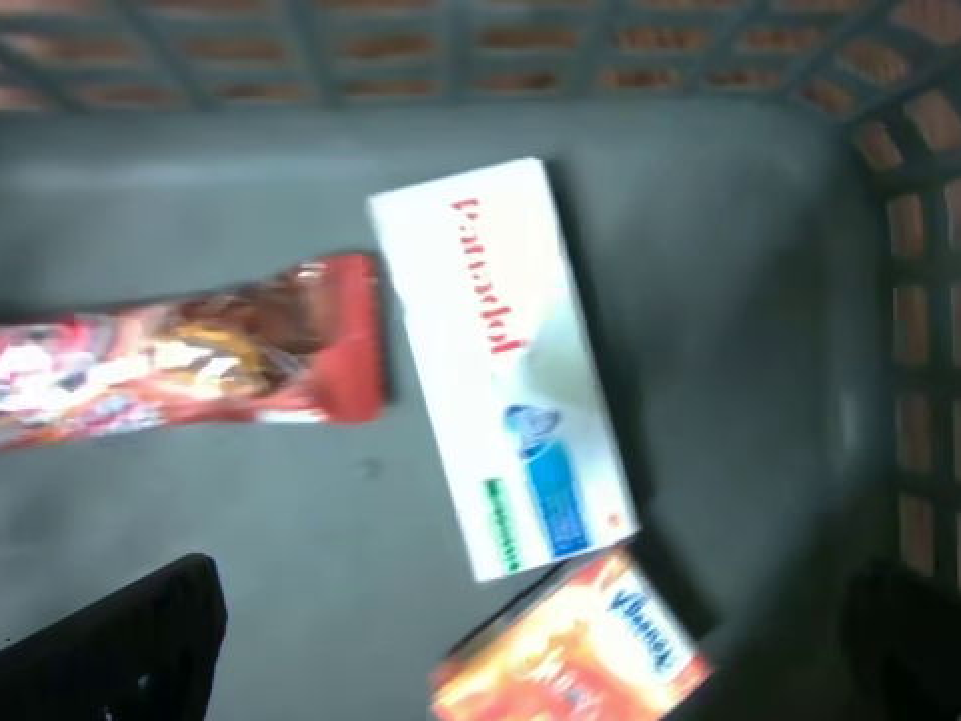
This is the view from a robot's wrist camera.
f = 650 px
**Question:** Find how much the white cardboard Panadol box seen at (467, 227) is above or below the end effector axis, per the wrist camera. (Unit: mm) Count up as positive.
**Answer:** 23

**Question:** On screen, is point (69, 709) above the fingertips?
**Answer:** no

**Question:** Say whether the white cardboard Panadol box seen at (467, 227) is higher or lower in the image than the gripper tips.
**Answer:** higher

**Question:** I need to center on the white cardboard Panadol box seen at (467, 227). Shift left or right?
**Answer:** left

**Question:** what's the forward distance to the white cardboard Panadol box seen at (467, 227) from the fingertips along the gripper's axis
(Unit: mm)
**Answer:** 120

